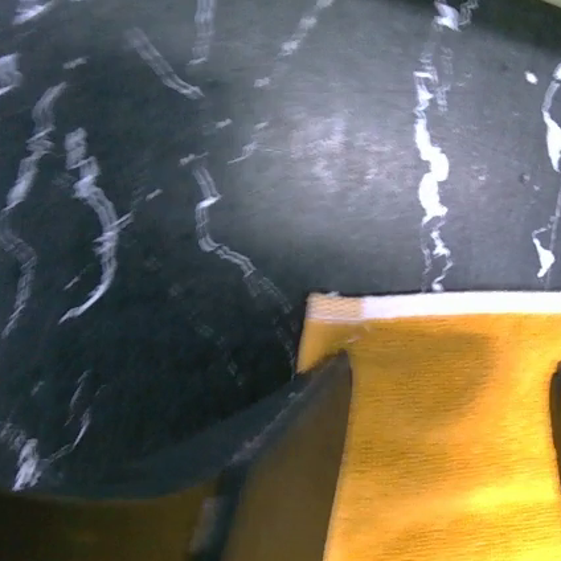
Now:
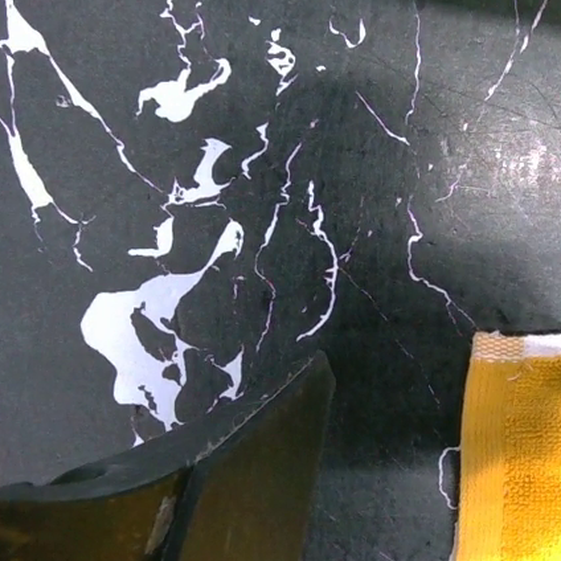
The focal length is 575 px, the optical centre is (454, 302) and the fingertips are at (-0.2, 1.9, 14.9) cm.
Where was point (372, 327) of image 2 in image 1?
[159, 302]
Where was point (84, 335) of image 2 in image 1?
out of view
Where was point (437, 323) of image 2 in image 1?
[236, 297]
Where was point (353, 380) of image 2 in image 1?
[139, 363]
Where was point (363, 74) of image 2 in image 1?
[134, 12]
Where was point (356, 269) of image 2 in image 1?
[137, 235]
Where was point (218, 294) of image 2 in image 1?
out of view
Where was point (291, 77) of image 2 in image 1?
[41, 3]
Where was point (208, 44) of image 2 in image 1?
out of view
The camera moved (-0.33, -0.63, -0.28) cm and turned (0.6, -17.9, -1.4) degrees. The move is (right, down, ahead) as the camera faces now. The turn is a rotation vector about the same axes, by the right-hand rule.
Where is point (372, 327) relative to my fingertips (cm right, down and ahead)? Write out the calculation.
Match in image 1: (159, 302)
Lens distortion: small
Without the rotation = (159, 302) rotated by (-0.6, 17.9, 1.4) degrees = (360, 303)
Parallax in y = 303 - 327 = -24 px
Pixels from centre = 303 - 302 = 1 px
Depth = (focal length × move down - pixels from centre × move ahead) / parallax = (575 × (-0.63) - 1 × (-0.28)) / (-24) = (-362.25 - (-0.28)) / (-24) = -361.97 / (-24) = 15.1 cm
Right of the camera = (x - centre x) × depth / focal length = (372 - 454) × 15.1 / 575 = -2.2 cm
Down from the camera = (y - centre y) × depth / focal length = (327 - 302) × 15.1 / 575 = 0.7 cm
From the fingertips = (right, down, depth) - fingertips = (-2.2, 0.7, 15.1) - (-0.2, 1.9, 14.9) = (-2.0, -1.2, 0.2) cm
If I closed now, would that point be between the fingertips? maybe
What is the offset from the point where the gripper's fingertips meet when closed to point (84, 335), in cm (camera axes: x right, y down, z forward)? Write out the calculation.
Match in image 1: out of view, so can't triangulate
Depth ≈ 14.2 cm
Right of the camera ≈ -9.3 cm
Down from the camera ≈ 0.8 cm
From the fingertips = (right, down, depth) - fingertips = (-9.3, 0.8, 14.2) - (-0.2, 1.9, 14.9) = (-9.1, -1.1, -0.7) cm
If I closed now, would that point be between the fingertips? no
